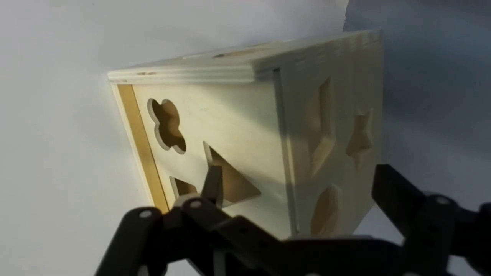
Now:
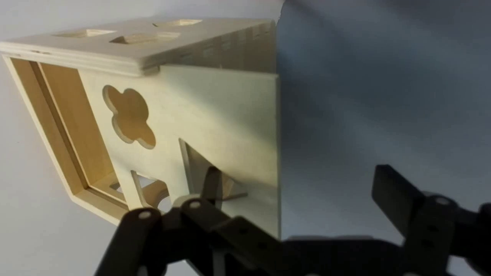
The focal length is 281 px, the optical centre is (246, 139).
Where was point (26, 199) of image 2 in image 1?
hidden
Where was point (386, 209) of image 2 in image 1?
on the gripper
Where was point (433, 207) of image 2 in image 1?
on the gripper
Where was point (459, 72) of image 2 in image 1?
out of view
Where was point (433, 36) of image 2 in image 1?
out of view
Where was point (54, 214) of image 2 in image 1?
hidden
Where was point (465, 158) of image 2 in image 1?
out of view
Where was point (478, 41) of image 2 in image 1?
out of view
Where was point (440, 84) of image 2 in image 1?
out of view
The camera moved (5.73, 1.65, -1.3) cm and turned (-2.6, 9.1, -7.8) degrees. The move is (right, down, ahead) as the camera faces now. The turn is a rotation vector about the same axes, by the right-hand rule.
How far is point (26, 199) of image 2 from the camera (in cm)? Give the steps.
Same point in image 1: hidden, so can't triangulate
Depth by eye ~ 23.8 cm
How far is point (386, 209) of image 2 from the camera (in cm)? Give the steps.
Same point in image 1: it moves with the camera, so can't triangulate
Depth by eye ~ 14.6 cm
